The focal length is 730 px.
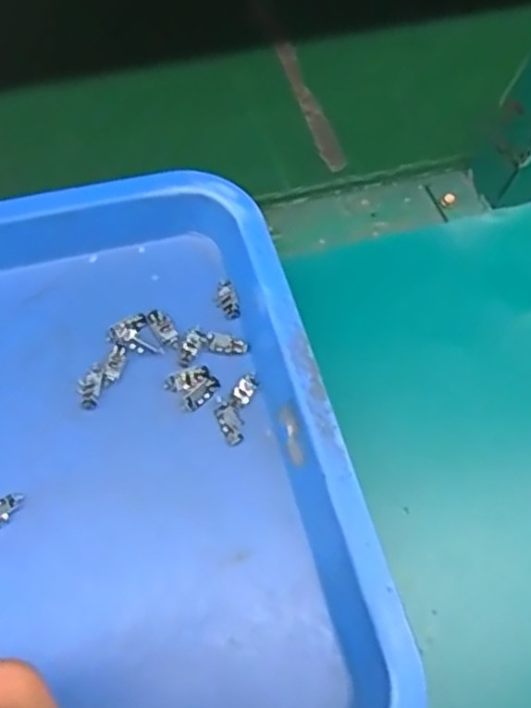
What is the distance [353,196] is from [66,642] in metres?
0.326

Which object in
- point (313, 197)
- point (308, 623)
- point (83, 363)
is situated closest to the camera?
point (308, 623)

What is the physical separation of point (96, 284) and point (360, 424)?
18.2 centimetres

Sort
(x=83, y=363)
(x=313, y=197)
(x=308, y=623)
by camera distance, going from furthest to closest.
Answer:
(x=313, y=197) → (x=83, y=363) → (x=308, y=623)

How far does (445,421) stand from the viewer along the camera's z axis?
0.446 m

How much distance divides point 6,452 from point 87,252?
0.445ft

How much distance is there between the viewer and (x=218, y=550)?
389 millimetres

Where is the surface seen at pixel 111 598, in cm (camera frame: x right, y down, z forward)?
(-7.8, 12.3, 37.5)

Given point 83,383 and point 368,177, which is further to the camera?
point 368,177

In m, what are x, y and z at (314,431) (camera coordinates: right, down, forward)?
(0.025, 0.040, 0.386)

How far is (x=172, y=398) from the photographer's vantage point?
0.417m

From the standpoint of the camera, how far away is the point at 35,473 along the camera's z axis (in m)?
0.389

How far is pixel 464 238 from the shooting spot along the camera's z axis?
1.615ft

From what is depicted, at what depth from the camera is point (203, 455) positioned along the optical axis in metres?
0.408

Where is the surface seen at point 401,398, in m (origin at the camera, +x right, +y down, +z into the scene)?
(0.081, 0.026, 0.445)

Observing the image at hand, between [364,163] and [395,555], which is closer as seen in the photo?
[395,555]

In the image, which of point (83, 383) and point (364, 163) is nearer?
point (83, 383)

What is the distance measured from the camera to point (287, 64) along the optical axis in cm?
54.3

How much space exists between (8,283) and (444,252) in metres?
0.281

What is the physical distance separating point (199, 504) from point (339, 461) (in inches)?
3.12

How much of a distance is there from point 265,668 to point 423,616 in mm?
85

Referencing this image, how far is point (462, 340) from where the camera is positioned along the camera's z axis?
1.525 ft

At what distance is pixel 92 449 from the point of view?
0.401m
